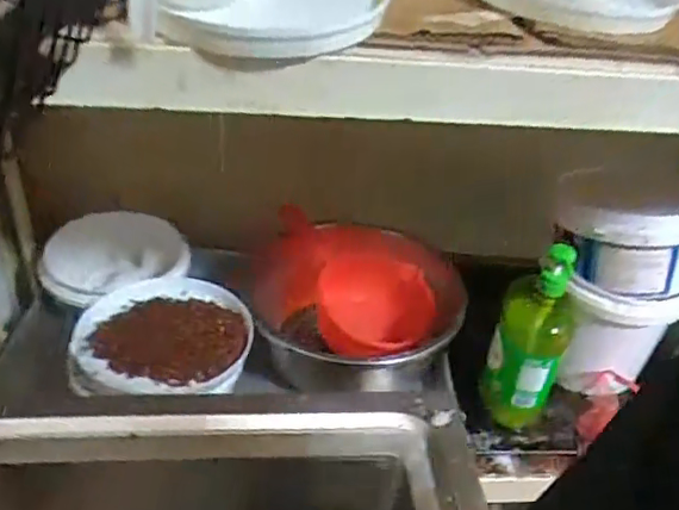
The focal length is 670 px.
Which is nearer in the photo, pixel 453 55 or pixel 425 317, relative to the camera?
pixel 453 55

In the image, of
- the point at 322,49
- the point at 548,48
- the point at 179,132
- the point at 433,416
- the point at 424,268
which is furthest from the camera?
the point at 424,268

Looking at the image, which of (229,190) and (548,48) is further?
(229,190)

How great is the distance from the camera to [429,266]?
1020mm

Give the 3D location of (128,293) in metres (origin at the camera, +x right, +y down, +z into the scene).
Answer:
(-0.289, 0.053, 0.913)

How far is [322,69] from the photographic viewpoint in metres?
0.510

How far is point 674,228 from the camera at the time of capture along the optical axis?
32.57 inches

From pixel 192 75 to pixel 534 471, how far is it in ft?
2.247

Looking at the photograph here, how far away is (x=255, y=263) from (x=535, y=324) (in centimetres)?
41.1

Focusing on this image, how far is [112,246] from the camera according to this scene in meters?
1.068

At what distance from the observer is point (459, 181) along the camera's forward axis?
0.751 metres

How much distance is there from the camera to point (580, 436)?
92.1 cm

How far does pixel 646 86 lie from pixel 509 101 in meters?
0.127

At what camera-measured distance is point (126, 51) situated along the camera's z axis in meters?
0.494

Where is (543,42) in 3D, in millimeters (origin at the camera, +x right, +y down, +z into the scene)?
(171, -178, 559)

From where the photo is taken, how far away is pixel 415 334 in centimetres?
110.2

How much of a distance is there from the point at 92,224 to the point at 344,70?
65.9 cm

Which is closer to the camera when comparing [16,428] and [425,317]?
[16,428]

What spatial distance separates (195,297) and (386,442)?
0.361m

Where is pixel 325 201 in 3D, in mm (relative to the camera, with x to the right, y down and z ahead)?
(-16, -63, 797)

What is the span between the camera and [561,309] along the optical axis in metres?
0.842

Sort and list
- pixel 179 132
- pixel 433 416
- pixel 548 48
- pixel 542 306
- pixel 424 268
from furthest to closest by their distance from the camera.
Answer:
pixel 424 268, pixel 542 306, pixel 433 416, pixel 179 132, pixel 548 48

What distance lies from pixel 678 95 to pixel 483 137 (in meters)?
0.172
